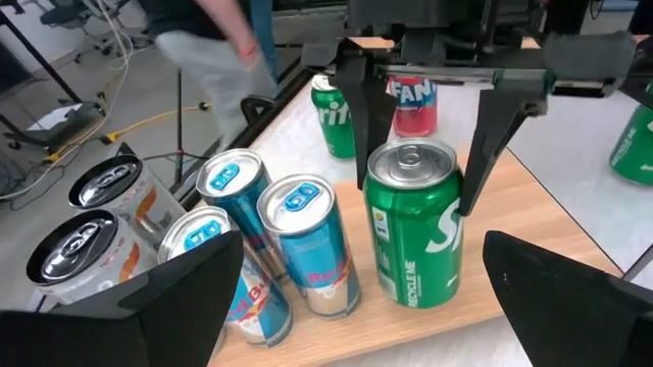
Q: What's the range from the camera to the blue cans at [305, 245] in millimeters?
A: 209
